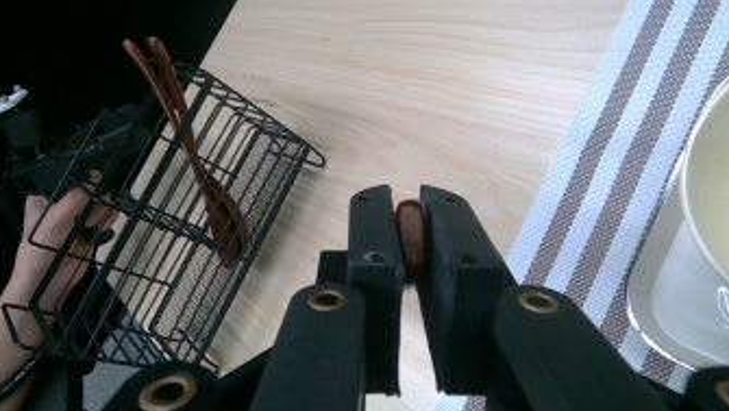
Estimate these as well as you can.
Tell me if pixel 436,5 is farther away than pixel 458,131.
Yes.
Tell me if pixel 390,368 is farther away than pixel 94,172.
No.
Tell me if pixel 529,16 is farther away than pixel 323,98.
No.
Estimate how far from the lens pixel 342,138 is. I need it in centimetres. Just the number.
40
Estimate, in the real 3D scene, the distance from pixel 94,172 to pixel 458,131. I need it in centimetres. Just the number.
35
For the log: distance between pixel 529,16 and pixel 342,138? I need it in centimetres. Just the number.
17
